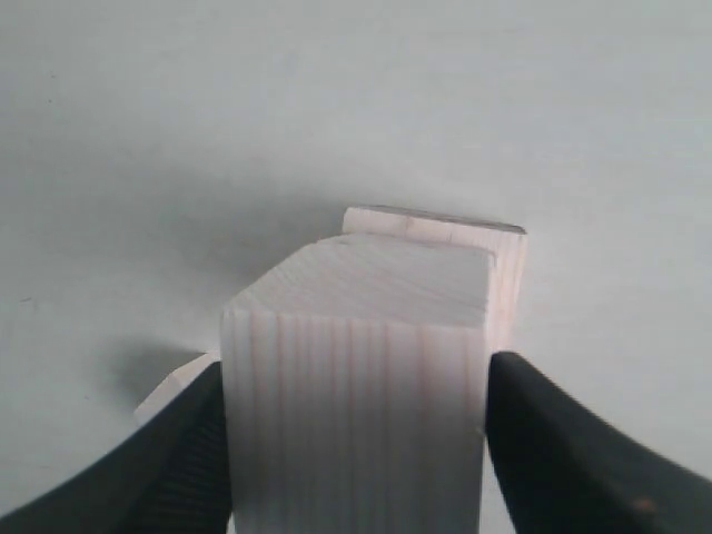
1. Which is farther from the spot the photo was taken from, pixel (560, 201) or pixel (534, 428)?
pixel (560, 201)
2. How far is pixel (437, 32) from me, looking through this camera? Answer in cm.
31 cm
3. Give an estimate of the distance between pixel (587, 169) and pixel (534, 428). Answer in cm.
23 cm
